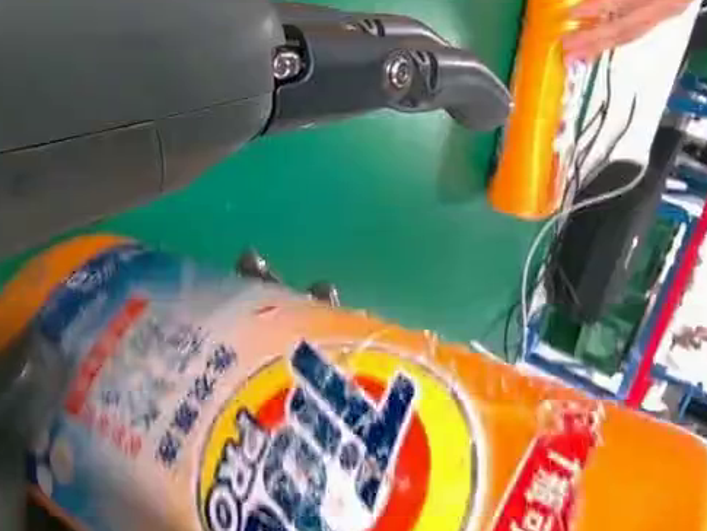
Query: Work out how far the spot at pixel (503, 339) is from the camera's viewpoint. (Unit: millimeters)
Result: About 861 millimeters
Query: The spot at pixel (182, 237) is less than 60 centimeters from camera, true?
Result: Yes
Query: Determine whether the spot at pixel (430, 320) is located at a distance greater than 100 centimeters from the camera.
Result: No
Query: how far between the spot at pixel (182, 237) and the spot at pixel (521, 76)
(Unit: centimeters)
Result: About 36.9 centimeters
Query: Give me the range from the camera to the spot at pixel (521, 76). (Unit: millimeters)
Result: About 552 millimeters
